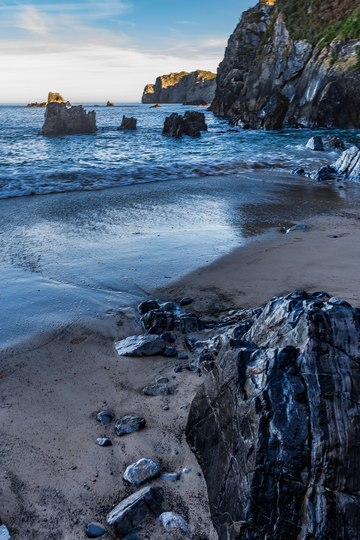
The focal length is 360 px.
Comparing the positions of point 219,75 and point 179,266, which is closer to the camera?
point 179,266

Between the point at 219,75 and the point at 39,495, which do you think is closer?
the point at 39,495

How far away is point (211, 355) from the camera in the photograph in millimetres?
3134

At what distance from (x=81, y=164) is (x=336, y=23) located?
1092 inches

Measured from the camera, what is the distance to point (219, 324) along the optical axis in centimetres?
385

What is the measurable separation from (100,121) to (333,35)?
38.7 meters

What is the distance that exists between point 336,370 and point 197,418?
1.03 metres

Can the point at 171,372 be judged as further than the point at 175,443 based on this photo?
Yes

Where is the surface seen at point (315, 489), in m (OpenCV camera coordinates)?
(0.63, 1.01, 1.76)

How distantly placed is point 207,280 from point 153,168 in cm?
1153

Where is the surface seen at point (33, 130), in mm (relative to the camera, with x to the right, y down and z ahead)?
(-16056, -15311, 38946)

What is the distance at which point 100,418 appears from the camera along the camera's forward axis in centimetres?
275

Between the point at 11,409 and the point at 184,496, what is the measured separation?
150 cm

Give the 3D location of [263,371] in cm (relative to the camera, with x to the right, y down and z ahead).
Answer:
(46, 55, 203)

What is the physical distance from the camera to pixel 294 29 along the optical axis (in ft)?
111

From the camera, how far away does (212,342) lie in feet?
10.9

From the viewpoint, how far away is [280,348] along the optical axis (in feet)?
6.82

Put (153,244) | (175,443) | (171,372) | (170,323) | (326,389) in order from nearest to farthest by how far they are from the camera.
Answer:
(326,389) < (175,443) < (171,372) < (170,323) < (153,244)

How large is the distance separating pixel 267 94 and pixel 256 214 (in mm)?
32615

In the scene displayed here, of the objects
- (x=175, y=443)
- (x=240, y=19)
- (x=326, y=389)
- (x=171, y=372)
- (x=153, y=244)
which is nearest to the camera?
(x=326, y=389)

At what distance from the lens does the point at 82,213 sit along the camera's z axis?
28.7 ft

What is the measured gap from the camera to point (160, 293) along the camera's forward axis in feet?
15.1

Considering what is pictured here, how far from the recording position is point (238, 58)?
41837mm
